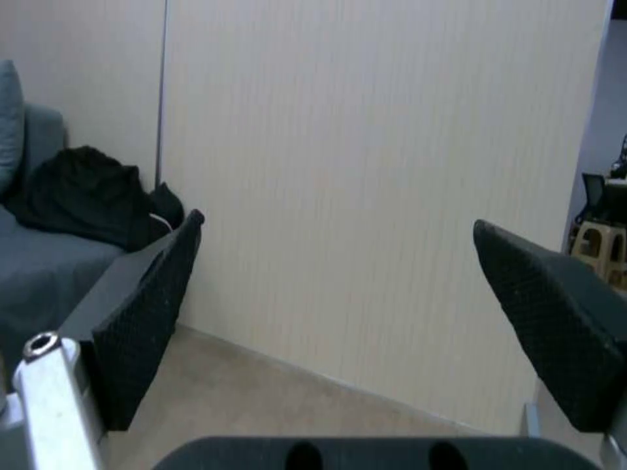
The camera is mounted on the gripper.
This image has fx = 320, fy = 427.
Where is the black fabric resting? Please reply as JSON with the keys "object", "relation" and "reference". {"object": "black fabric", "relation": "on", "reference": "sofa"}
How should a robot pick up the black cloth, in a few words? Pinch a fold and lift gently
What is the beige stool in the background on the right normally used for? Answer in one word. Sitting
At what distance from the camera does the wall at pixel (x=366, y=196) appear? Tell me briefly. The depth is 98.7 cm.
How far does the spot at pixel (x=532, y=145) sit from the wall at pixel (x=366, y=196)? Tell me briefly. About 45.7 cm, straight-line.
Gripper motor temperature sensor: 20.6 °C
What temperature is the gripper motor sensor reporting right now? The gripper motor sensor is reporting 20.6 °C.
